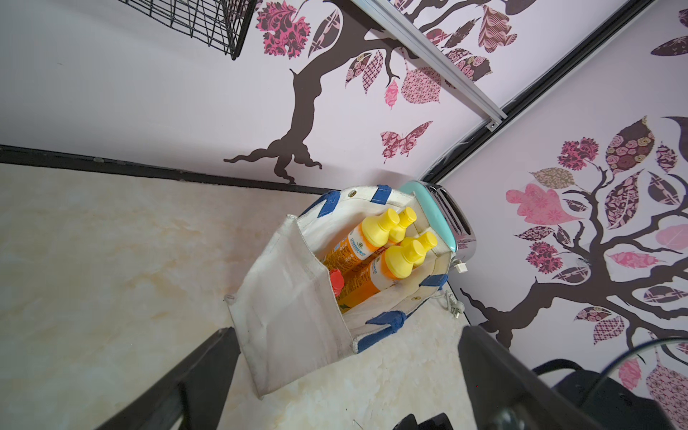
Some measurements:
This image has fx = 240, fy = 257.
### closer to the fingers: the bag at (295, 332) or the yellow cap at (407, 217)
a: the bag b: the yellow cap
a

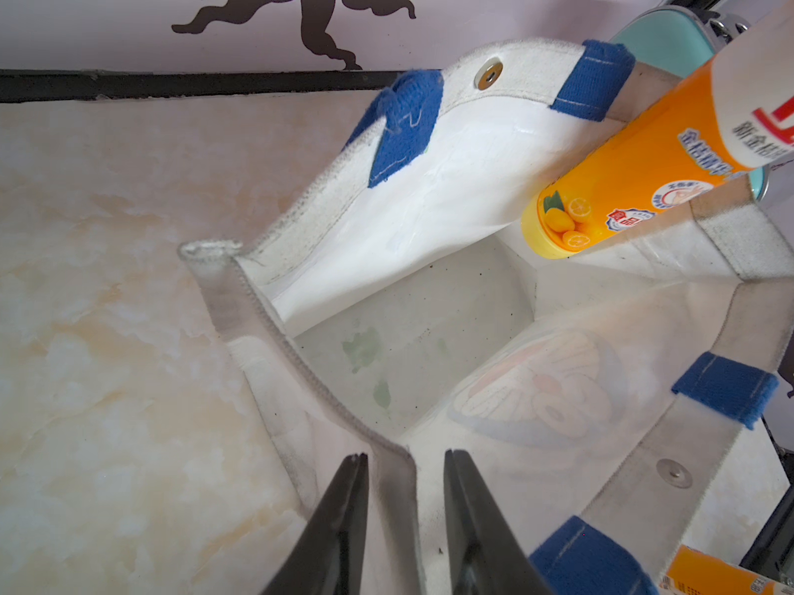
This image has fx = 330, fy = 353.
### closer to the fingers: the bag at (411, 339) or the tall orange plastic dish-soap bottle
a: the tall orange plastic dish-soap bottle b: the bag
a

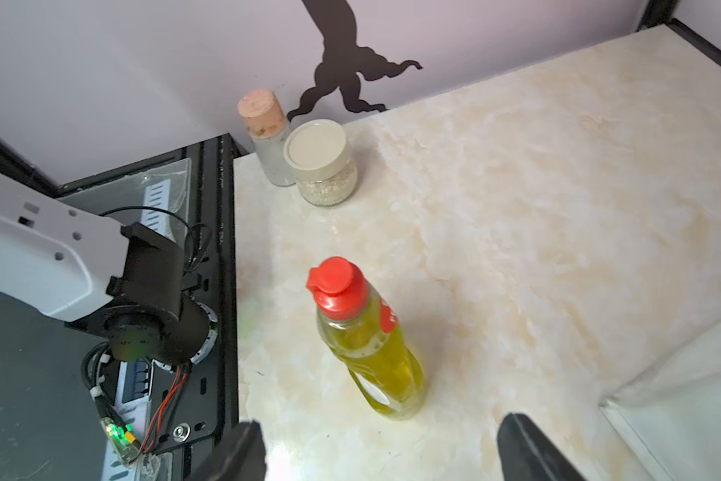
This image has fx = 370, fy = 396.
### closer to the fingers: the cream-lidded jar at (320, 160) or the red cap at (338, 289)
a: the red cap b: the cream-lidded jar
a

